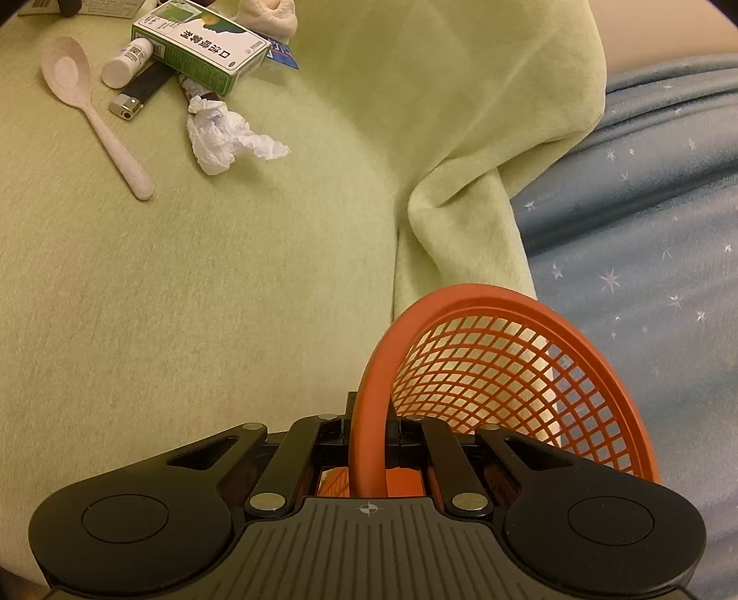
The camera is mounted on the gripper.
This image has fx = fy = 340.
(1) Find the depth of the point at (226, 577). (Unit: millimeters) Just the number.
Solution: 43
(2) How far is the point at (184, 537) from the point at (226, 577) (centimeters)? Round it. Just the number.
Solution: 1
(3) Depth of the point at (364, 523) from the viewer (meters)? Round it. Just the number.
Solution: 0.06
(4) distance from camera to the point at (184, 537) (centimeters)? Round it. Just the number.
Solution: 5
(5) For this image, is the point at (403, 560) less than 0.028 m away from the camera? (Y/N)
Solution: N
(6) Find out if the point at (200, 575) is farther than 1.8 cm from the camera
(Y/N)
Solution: Y
